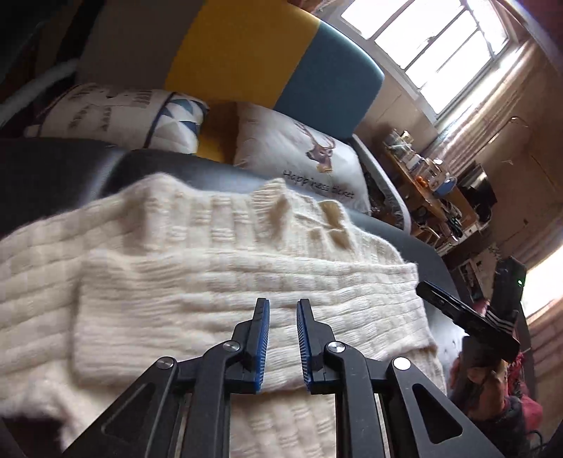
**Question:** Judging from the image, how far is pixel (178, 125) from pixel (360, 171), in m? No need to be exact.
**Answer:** 0.62

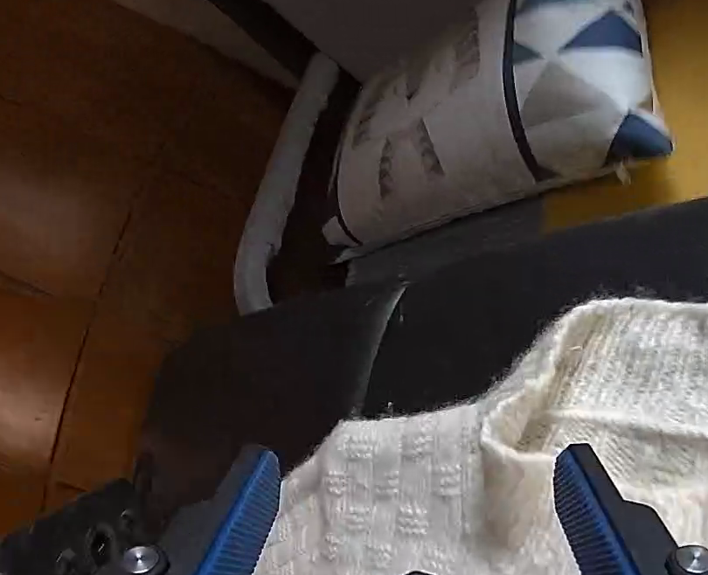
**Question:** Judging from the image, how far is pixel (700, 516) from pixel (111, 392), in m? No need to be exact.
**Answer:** 1.18

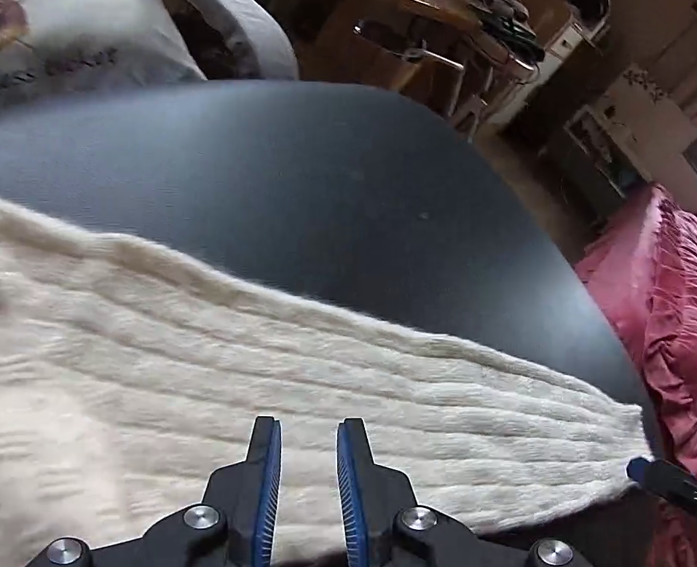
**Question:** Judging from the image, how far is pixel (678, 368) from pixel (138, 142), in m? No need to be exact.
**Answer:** 0.90

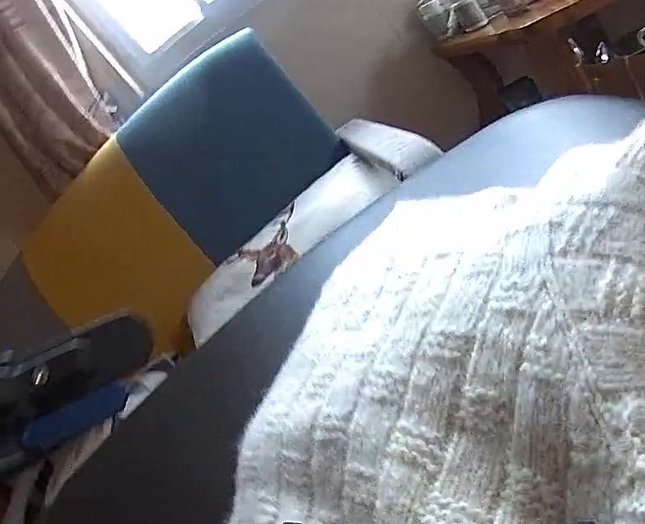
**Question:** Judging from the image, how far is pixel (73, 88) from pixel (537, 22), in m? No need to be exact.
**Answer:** 1.04

